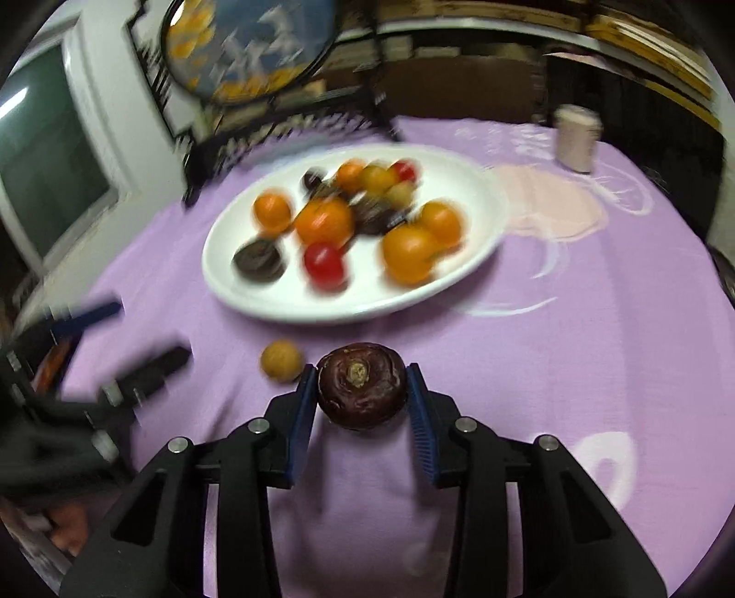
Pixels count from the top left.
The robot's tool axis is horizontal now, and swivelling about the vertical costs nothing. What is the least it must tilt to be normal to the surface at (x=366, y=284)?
about 87°

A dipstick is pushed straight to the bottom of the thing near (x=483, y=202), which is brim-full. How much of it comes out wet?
about 2.9 cm

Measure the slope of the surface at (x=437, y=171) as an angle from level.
about 39°

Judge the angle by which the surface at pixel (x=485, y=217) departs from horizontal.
about 48°

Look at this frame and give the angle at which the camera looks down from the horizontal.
about 48°

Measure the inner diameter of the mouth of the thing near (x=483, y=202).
about 24.8 cm

